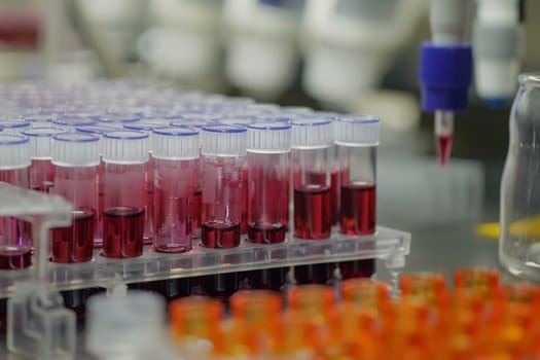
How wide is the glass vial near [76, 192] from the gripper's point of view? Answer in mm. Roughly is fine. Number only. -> 12
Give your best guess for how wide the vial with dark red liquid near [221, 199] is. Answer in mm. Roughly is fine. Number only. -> 11
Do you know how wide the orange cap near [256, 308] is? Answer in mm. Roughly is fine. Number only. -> 12
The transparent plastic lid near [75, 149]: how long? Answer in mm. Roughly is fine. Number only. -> 13
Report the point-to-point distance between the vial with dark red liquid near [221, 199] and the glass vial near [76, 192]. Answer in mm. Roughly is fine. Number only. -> 43
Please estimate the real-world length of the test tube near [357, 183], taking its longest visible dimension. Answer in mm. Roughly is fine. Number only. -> 47
